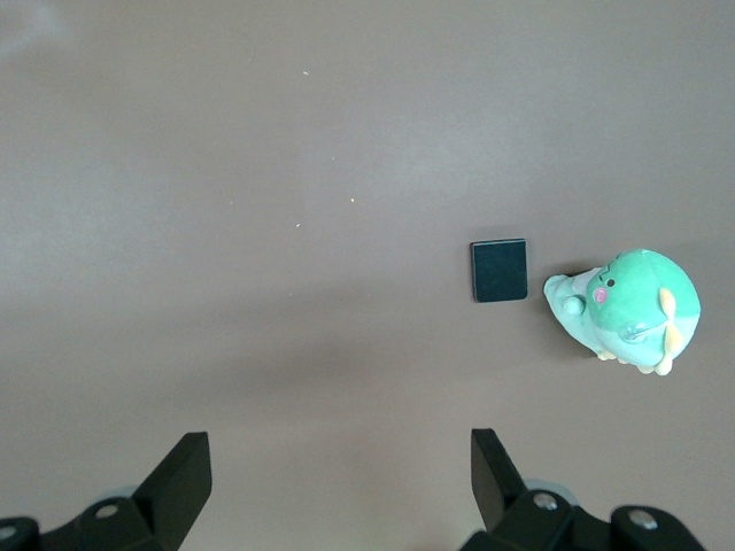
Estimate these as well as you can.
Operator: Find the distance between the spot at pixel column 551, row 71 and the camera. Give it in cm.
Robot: Somewhere near 57.4 cm.
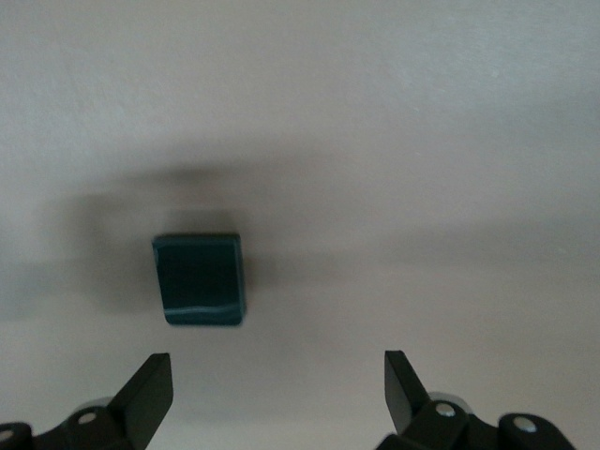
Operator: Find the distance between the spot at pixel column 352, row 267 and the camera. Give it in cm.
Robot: Somewhere near 30.9 cm.
